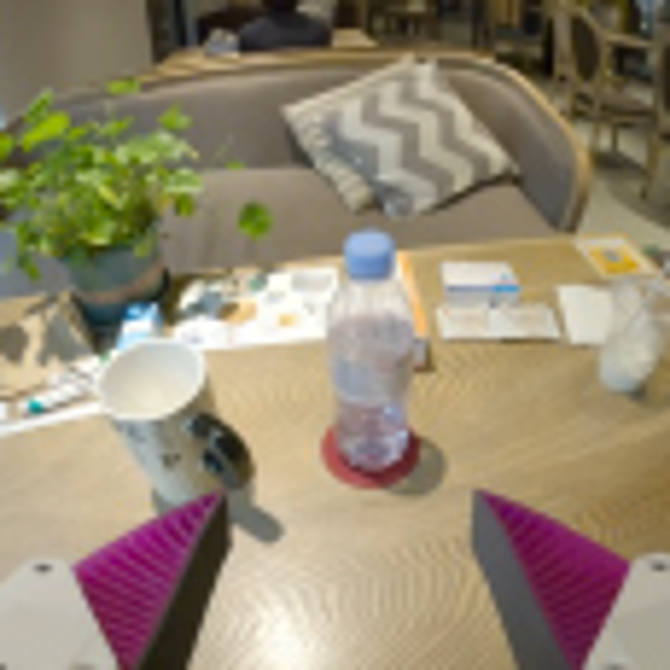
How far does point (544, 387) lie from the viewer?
50.5 centimetres

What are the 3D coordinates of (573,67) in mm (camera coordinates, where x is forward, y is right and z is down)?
(2577, 1474, -1644)

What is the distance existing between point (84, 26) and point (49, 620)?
111.09 inches

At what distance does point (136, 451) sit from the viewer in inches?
14.38

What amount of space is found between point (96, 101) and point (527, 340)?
4.712 ft

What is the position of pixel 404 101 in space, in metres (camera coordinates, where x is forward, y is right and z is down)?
(1.273, 0.187, -0.631)

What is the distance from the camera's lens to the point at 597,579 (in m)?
0.092

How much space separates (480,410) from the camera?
488 mm

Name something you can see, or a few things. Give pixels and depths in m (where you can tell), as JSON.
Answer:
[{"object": "patterned cushion", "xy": [404, 131], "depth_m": 1.250}, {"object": "potted green plant", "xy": [90, 201], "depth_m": 0.500}, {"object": "clear plastic water bottle", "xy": [375, 352]}, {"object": "white cup", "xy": [160, 416], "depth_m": 0.336}, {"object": "red coaster", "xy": [369, 474], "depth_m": 0.443}]

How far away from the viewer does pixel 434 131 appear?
4.099 ft

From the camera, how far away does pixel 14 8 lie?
1.381 meters

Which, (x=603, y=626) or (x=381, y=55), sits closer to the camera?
(x=603, y=626)

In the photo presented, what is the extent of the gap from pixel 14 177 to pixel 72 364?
233 mm

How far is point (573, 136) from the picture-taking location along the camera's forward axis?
1.103 metres

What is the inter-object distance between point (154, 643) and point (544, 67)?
622.4 cm

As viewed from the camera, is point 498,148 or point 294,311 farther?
point 498,148

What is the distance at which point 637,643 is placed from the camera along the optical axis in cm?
6.6

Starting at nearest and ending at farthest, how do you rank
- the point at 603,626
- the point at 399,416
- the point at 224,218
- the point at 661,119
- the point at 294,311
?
the point at 603,626 < the point at 399,416 < the point at 294,311 < the point at 224,218 < the point at 661,119
